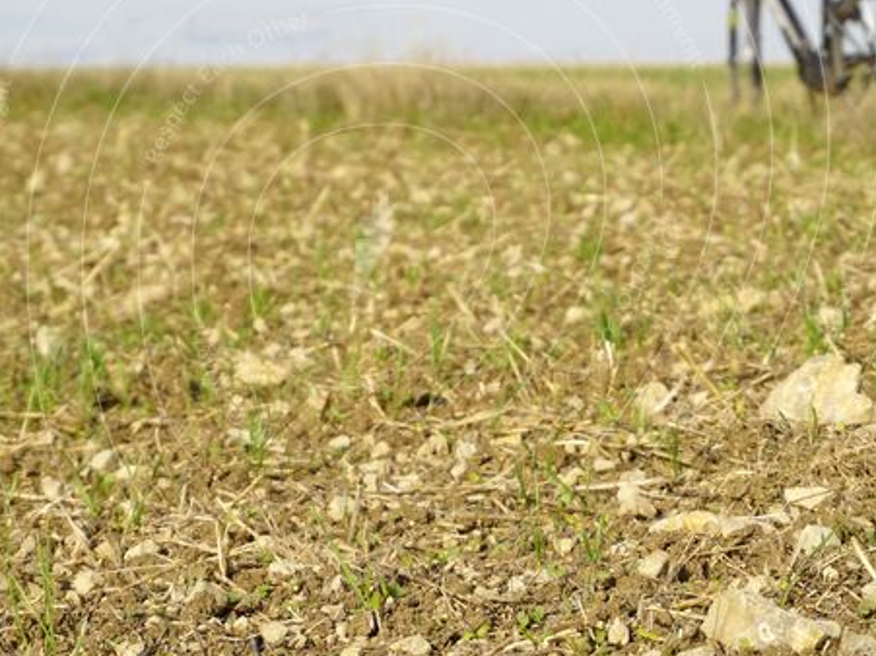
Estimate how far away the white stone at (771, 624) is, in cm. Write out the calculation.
Edges: (710, 603), (818, 649)
Actual size ≈ 21.1 cm
Size in the image = √((818 - 710)² + (649 - 603)²) = 117 px
Focal length ≈ 1450 px
Depth = focal length · actual size / size in the image = 1450 · 21.1 / 117 = 261.5 cm
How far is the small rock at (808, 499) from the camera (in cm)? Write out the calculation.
Edges: (783, 494), (834, 494)
Actual size ≈ 10.6 cm
Size in the image = 834 - 783 = 51 px
Depth = focal length · actual size / size in the image = 1450 · 10.6 / 51 = 301.4 cm
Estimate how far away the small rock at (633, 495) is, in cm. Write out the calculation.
Edges: (635, 471), (635, 518)
Actual size ≈ 10.1 cm
Size in the image = 518 - 471 = 47 px
Depth = focal length · actual size / size in the image = 1450 · 10.1 / 47 = 311.6 cm
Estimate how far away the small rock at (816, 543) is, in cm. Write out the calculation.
Edges: (792, 543), (841, 543)
Actual size ≈ 9.5 cm
Size in the image = 841 - 792 = 49 px
Depth = focal length · actual size / size in the image = 1450 · 9.5 / 49 = 281.1 cm
